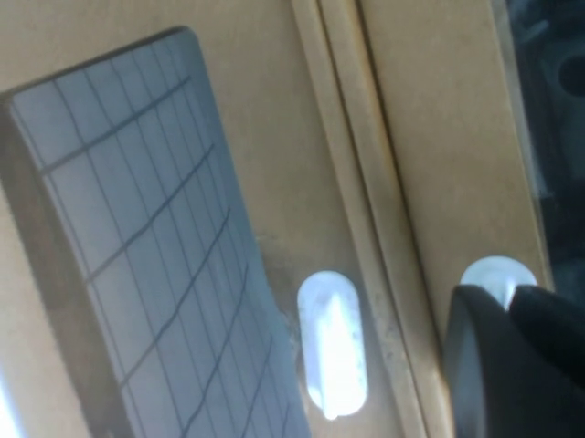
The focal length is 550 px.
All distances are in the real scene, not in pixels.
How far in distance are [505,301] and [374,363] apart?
4.0cm

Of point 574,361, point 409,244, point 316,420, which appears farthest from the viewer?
point 316,420

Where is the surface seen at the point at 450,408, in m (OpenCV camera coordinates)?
(0.040, 0.045, 0.136)

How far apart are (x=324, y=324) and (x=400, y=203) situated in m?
0.036

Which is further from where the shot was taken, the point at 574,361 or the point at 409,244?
the point at 409,244

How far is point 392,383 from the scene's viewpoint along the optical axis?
0.141m

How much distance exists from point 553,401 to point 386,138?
67 millimetres

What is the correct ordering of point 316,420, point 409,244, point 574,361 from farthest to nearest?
point 316,420, point 409,244, point 574,361

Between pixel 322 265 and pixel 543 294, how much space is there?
51 mm

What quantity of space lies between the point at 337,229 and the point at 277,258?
19 mm

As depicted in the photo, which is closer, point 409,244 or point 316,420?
point 409,244

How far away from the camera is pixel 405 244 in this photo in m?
0.128

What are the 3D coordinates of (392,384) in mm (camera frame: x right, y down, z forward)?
(27, 41, 141)

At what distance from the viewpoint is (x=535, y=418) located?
0.226 ft

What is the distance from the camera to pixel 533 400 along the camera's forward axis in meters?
0.074

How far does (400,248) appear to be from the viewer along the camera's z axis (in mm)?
129

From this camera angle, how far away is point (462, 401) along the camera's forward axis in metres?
0.107

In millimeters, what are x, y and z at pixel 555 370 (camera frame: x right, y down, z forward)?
(40, 22, 82)

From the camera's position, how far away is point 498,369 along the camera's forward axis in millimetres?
82

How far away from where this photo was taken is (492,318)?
0.098m

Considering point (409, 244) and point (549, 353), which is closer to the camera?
point (549, 353)

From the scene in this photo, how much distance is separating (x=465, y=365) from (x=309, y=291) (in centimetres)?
4.6

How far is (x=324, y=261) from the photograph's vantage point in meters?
0.139
